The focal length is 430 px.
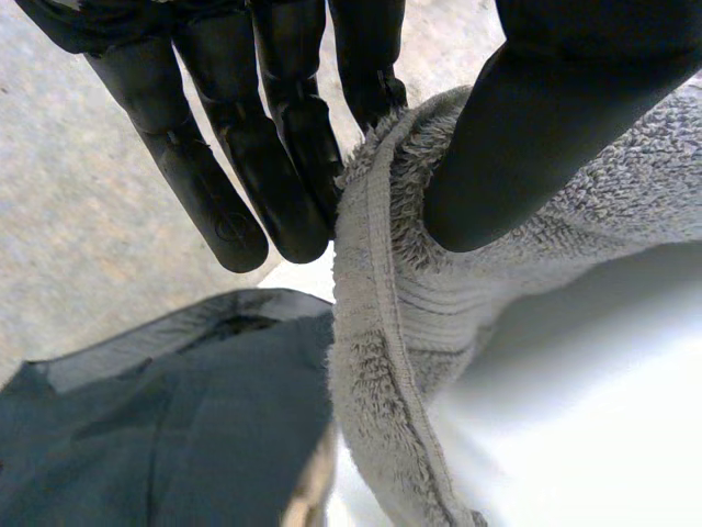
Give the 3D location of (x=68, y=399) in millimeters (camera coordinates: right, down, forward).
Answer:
(-197, 92, 297)

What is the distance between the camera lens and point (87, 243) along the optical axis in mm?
545

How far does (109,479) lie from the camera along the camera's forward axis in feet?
0.750

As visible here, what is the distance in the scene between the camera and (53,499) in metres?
0.223

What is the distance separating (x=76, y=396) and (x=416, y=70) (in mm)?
650

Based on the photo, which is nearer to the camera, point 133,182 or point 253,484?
point 253,484

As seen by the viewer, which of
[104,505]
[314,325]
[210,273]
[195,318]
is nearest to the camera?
[104,505]

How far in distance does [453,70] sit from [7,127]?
2.112ft

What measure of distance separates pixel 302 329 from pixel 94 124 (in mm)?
384

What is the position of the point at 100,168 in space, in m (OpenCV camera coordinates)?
(-0.314, -0.123, 0.533)

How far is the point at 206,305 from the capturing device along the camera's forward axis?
49.5 centimetres

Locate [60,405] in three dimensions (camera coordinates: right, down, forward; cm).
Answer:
(-20.0, 9.5, 29.2)

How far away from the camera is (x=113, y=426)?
258 mm

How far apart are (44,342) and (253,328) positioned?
290 mm

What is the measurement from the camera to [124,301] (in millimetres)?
581

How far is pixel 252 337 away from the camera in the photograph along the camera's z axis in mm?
359

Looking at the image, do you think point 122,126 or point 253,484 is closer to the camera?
point 253,484

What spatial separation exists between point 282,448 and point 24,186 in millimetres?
459

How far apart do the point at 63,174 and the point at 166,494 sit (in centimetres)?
44.9

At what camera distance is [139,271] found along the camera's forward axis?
58.1 cm

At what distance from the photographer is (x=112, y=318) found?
57.8 centimetres

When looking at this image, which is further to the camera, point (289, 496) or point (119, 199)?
point (119, 199)

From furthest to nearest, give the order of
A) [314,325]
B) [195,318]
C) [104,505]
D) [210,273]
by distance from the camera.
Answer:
1. [210,273]
2. [195,318]
3. [314,325]
4. [104,505]
